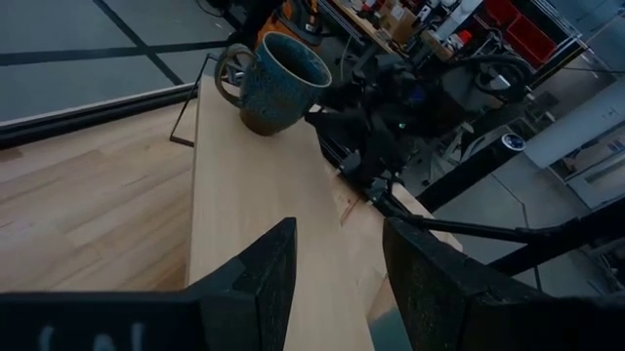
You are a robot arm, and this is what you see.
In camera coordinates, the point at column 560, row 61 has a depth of 151 inches.
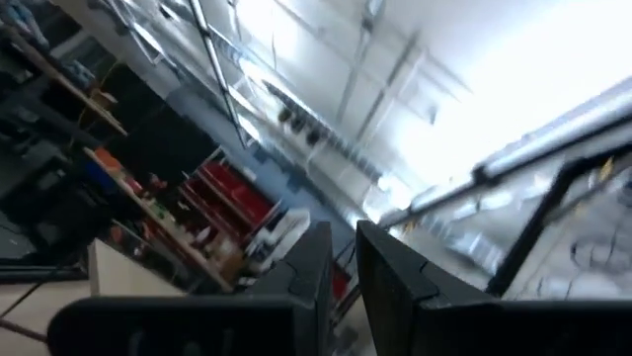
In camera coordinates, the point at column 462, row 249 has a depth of 165 inches.
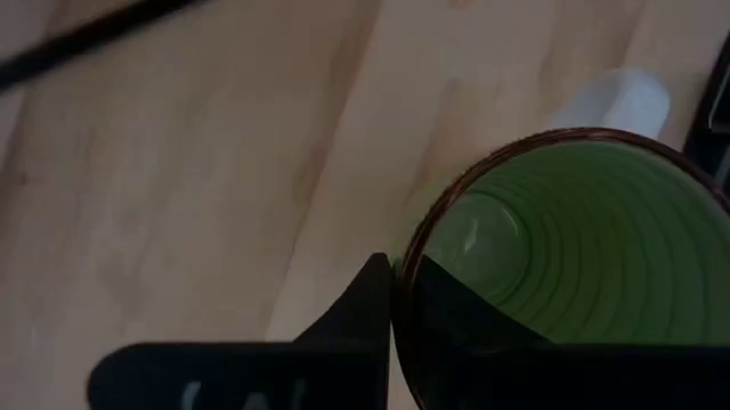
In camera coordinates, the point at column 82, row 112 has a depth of 7 inches.
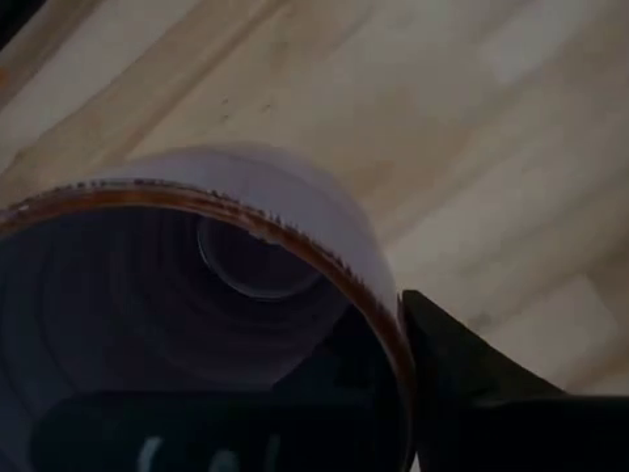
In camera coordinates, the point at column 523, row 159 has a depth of 7 inches.
